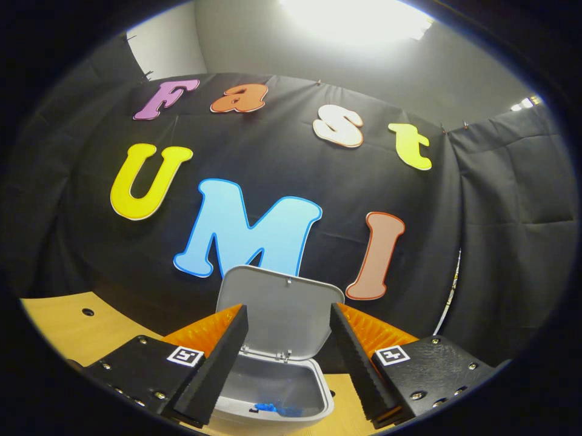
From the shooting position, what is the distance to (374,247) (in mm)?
519

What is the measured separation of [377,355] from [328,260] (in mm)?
444

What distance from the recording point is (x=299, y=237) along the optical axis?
1.614ft

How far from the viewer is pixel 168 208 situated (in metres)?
0.487

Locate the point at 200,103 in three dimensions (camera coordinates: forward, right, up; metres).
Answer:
(0.582, -0.360, 0.525)

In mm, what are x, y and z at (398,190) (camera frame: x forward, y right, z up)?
(561, 353, 106)

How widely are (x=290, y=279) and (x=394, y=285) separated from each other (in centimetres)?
43.5

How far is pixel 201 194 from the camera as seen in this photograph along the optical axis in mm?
504

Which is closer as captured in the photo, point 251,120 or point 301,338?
point 301,338

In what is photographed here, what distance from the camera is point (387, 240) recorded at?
527 mm

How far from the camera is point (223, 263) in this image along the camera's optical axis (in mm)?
463

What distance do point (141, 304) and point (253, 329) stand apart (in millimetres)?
487

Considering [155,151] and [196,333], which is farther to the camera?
[155,151]

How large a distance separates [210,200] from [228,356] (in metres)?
0.480

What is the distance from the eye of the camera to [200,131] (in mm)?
552

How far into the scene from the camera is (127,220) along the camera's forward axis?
1.522 ft

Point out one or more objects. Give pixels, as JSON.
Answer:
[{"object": "bin", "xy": [275, 399]}]
